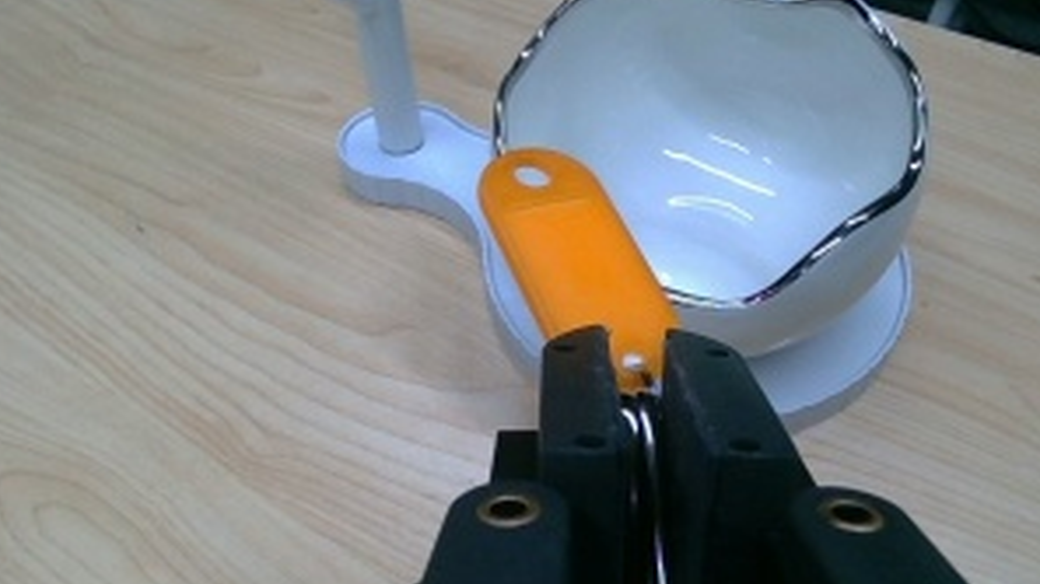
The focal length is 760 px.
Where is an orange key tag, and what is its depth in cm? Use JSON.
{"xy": [586, 264], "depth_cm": 17.3}
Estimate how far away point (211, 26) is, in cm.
43.3
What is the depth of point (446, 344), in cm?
29.4
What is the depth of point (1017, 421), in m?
0.272
